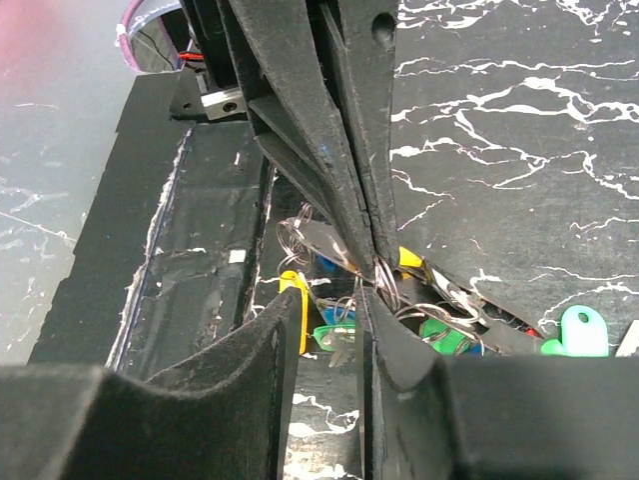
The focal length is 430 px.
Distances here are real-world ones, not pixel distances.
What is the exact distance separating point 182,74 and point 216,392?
350 mm

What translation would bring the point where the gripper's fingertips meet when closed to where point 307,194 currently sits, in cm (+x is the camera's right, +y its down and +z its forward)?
(-0.7, -3.7, 2.2)

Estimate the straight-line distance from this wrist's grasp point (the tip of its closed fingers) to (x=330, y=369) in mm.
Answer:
90

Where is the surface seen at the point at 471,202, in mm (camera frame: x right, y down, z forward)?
(93, -23, 260)

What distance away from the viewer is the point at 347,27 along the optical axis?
0.406 ft

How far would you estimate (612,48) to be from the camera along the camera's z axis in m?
0.30

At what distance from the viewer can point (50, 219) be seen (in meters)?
0.31

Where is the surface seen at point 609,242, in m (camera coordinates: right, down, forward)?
(0.163, 0.001, 0.232)

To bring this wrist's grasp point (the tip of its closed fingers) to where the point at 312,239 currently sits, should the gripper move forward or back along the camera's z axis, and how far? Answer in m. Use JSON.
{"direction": "forward", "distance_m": 0.025}

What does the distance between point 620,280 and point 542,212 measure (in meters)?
0.06

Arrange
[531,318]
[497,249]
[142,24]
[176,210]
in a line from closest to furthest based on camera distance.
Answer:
[531,318] < [497,249] < [176,210] < [142,24]

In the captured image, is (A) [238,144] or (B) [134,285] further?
(A) [238,144]

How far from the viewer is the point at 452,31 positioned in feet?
1.11

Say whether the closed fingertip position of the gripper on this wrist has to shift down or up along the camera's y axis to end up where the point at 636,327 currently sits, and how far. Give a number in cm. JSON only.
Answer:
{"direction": "down", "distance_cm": 2.5}

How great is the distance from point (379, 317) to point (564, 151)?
225mm

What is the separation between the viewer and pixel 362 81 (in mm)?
131

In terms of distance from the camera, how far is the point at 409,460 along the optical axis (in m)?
0.06

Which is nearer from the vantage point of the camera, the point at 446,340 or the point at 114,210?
the point at 446,340

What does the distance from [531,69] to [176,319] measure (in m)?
0.30

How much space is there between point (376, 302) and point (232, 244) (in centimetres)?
17.0

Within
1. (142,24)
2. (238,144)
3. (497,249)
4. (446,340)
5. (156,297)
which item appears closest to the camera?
(446,340)

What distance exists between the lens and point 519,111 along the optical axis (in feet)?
0.95

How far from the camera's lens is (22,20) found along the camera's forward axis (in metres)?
0.45

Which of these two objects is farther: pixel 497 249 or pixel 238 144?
pixel 238 144

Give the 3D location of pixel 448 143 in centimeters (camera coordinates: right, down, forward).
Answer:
(8.7, -6.4, 28.5)

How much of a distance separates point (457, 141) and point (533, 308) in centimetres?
12.2

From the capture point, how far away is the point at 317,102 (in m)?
0.13
